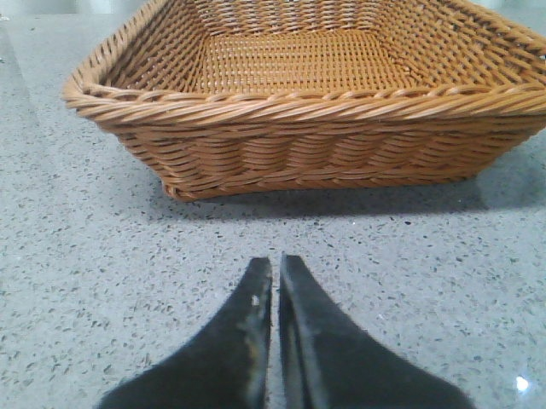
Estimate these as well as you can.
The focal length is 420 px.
Query: From where the camera stands, is the point at (20, 388) or the point at (377, 31) closer? Format: JSON
Result: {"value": "point at (20, 388)"}
Query: I need to know: is the empty brown wicker basket near (316, 119) over 10 in from the camera? Format: JSON
Result: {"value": false}
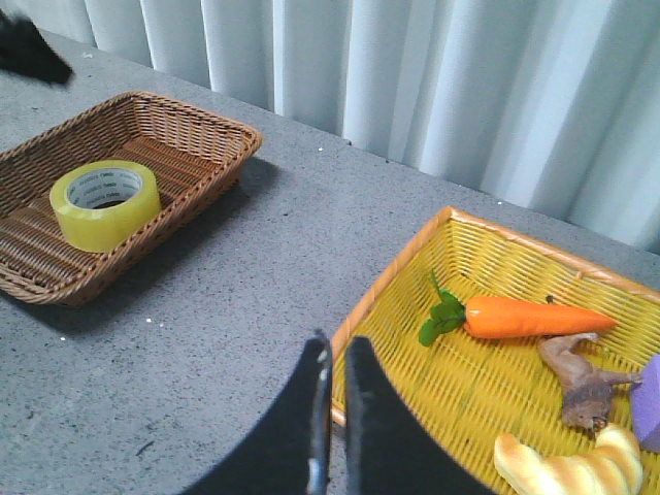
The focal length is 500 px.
Query: From where the camera stands, is the point at (521, 399) or the brown wicker basket near (197, 135) closer? Format: JSON
Result: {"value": "point at (521, 399)"}
Query: I need to know: is the yellow basket near (392, 279) over 10 in from the camera? Format: JSON
Result: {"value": true}
